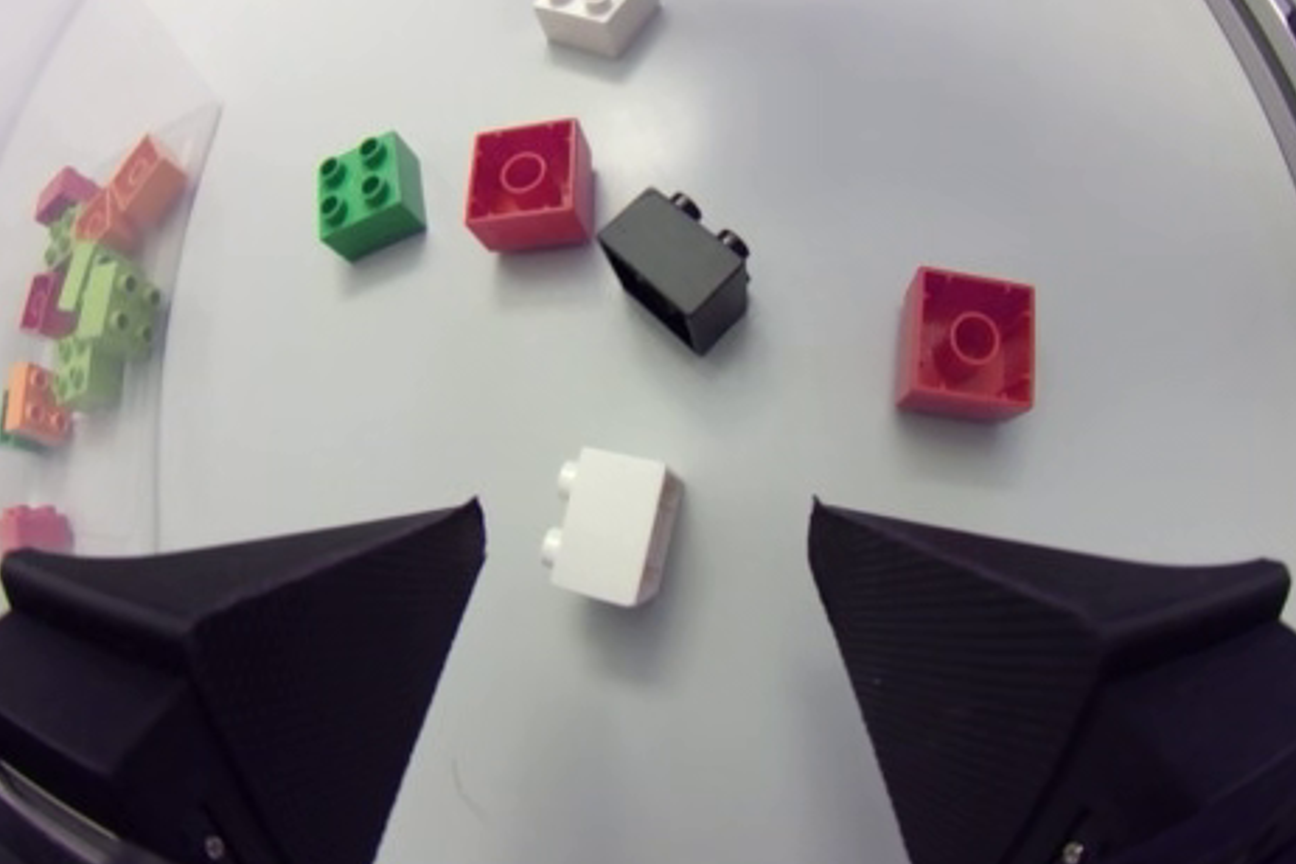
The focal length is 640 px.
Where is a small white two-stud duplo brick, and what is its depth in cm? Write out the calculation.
Location: (618, 525)
Opposite edges: (594, 598), (628, 456)
Size in the image = √((628 - 594)² + (598 - 456)²) = 146 px
Physical size ≈ 3.2 cm
Depth = focal length · physical size / size in the image = 640 · 3.2 / 146 = 14.0 cm
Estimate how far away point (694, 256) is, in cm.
14.5
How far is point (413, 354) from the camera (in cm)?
18.6
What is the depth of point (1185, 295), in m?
0.148
